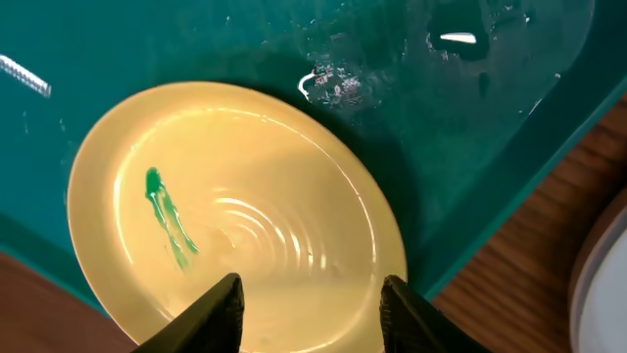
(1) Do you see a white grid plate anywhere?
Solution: No.
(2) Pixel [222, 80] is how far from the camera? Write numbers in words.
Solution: Sixteen centimetres.
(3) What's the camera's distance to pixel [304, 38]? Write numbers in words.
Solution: Fourteen centimetres.
